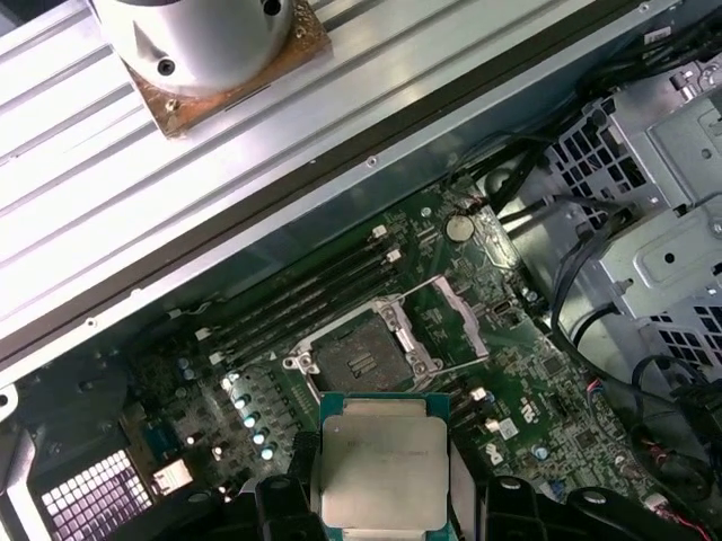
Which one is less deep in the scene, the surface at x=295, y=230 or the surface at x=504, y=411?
the surface at x=295, y=230

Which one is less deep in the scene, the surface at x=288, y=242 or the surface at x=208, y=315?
the surface at x=288, y=242

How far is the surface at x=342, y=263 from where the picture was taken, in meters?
0.336 m

